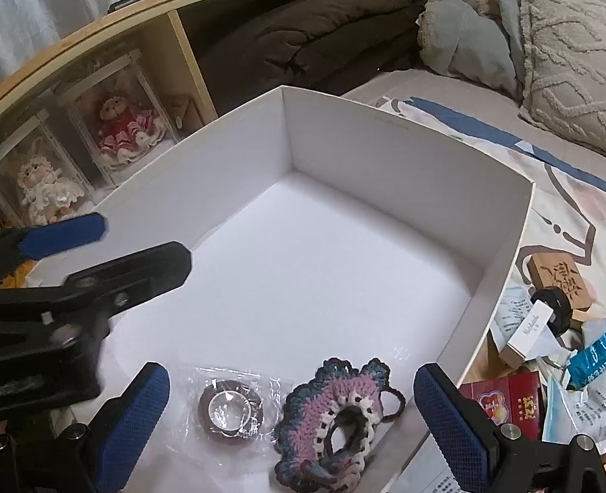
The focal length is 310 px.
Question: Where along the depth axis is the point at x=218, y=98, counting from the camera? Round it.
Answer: 19 inches

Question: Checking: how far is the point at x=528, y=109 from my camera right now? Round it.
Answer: 21 inches

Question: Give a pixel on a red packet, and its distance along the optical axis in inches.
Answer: x=510, y=401, 6 inches

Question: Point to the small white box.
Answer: x=530, y=331

